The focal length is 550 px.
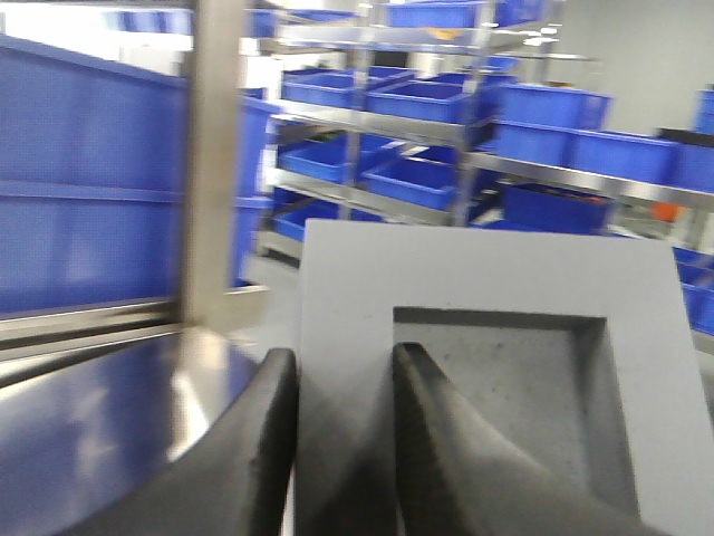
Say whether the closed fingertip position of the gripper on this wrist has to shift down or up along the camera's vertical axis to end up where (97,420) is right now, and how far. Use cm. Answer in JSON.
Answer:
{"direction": "down", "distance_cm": 14.2}

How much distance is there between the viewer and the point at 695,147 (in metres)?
1.745

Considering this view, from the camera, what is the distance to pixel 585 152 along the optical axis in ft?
6.521

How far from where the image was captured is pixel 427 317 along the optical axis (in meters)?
0.133

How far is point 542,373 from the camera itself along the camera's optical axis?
138mm

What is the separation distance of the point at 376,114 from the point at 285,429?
248.9cm

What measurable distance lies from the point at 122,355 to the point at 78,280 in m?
0.130

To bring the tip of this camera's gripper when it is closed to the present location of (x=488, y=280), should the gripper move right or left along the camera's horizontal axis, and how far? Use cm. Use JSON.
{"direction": "right", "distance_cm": 3.5}

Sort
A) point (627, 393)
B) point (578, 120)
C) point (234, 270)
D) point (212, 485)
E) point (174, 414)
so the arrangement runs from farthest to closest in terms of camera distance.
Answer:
point (578, 120) → point (234, 270) → point (174, 414) → point (627, 393) → point (212, 485)

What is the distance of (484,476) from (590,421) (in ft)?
0.251

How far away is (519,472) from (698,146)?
2017 mm

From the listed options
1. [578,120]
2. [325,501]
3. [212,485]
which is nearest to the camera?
[212,485]

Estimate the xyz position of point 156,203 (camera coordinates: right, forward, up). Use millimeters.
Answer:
(-261, 773, 56)

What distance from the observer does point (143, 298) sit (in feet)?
2.614

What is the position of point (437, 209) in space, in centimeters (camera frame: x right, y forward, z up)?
(44.4, 259.1, 16.3)

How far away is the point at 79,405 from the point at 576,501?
23.36 inches

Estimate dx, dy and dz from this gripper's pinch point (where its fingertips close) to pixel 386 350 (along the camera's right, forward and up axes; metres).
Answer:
(0.009, 0.001, 0.007)

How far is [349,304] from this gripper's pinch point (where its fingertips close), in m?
0.017

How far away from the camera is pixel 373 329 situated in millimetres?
123

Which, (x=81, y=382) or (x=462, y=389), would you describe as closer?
(x=462, y=389)

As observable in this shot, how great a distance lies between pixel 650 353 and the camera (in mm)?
133

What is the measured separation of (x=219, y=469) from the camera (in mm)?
73

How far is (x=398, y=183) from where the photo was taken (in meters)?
2.699

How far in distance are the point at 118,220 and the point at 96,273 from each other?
7.6cm

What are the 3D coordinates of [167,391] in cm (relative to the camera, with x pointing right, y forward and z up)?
(-19.2, 60.7, -16.1)

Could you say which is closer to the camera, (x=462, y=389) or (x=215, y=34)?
(x=462, y=389)

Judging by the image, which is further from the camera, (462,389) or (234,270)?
(234,270)
